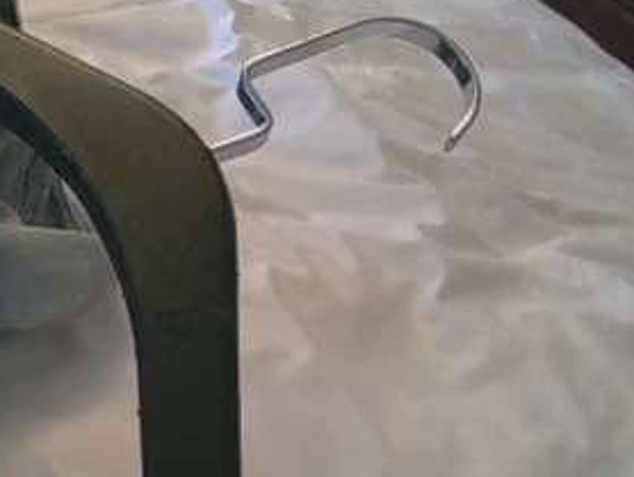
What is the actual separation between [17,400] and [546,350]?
0.420 m

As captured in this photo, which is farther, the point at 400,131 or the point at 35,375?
the point at 400,131

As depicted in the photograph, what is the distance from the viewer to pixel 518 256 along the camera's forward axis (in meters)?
0.823

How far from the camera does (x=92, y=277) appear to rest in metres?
0.411

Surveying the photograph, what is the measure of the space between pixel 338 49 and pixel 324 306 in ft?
1.645

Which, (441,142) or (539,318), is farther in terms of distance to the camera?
(441,142)

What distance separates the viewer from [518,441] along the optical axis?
1.939 feet

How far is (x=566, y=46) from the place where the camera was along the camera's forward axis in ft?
5.091

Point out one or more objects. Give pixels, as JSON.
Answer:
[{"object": "hanger", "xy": [167, 290]}]

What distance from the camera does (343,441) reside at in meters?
0.509

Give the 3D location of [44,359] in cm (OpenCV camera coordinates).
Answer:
(-13.6, 6.0, 43.0)

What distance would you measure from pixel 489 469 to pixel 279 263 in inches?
7.80

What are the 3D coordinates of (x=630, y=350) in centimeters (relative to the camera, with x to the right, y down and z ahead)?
(24.5, 9.2, 75.8)

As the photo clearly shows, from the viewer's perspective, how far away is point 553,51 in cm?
150.2

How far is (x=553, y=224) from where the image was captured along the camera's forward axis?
0.955 metres

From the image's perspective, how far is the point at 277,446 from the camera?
47.3 cm

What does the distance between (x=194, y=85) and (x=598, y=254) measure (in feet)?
1.414
